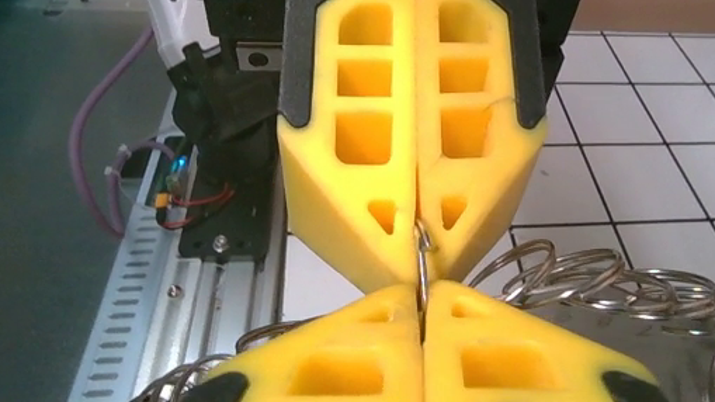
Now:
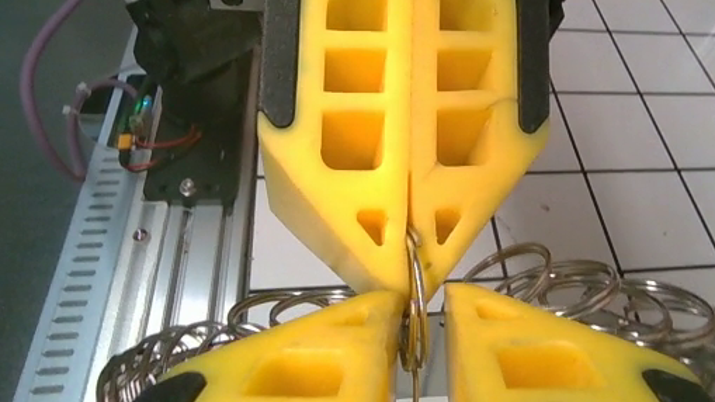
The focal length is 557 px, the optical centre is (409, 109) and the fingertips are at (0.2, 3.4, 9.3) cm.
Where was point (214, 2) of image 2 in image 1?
[242, 63]
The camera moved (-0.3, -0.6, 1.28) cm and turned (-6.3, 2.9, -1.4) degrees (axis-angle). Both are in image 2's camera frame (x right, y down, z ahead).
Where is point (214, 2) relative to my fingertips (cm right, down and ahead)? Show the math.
Match in image 1: (242, 63)
Lens distortion: small
Without the rotation = (242, 63) rotated by (6.3, -2.9, 1.4) degrees = (210, -5)
Disparity in y = -5 - 2 = -7 px, too small to triangulate
Estimated depth ≈ 14.8 cm
Right of the camera = (x - centre x) * depth / focal length = (214 - 409) * 14.8 / 557 = -5.2 cm
Down from the camera = (y - centre y) * depth / focal length = (2 - 109) * 14.8 / 557 = -2.8 cm
From the fingertips = (right, down, depth) - fingertips = (-5.2, -2.8, 14.8) - (0.2, 3.4, 9.3) = (-5.4, -6.2, 5.5) cm
Between the fingers? no
